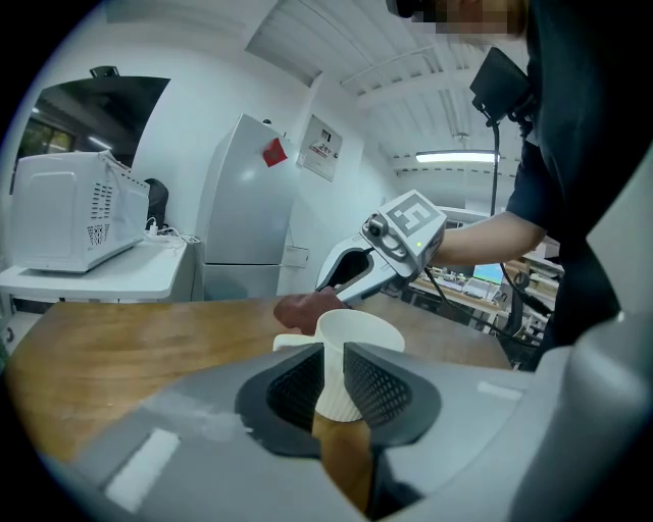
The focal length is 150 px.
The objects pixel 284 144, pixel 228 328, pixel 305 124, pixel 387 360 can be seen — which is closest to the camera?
pixel 387 360

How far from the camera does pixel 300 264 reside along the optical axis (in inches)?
58.15

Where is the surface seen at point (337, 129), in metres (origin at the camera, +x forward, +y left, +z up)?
(1.304, -0.079, 1.380)

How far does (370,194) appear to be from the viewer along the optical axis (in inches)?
85.30

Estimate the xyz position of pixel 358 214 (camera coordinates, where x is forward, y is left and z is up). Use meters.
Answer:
(2.078, -0.405, 0.677)

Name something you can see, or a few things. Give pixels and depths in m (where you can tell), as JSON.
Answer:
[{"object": "cloth", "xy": [303, 307], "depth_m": 0.167}, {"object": "side counter", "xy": [93, 278]}]

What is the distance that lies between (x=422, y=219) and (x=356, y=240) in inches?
3.81

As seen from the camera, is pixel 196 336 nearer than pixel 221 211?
Yes

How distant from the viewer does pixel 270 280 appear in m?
0.962

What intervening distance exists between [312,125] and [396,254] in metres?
1.588

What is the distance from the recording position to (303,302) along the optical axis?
0.171 metres

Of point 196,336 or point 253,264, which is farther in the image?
point 253,264

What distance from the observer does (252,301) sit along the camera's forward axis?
34.6 centimetres

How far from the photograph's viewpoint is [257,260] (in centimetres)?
86.2

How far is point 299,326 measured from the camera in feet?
0.535

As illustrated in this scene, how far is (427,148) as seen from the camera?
181.2cm

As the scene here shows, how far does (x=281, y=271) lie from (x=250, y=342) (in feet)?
3.884

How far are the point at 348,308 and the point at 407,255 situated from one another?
104mm
